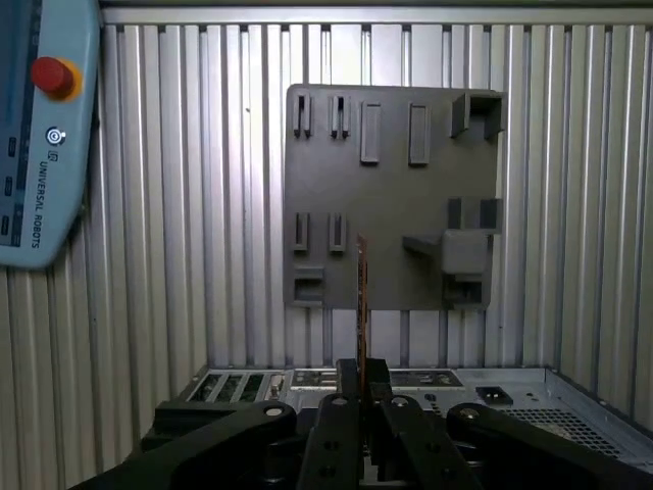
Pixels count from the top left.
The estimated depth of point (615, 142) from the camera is 39.7 cm.
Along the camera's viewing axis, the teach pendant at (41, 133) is 35.9 cm out.
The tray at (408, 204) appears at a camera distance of 39.2 cm.
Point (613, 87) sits 39.3 cm from the camera.
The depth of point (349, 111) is 37.4 cm.
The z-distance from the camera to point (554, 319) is 40.9 cm.
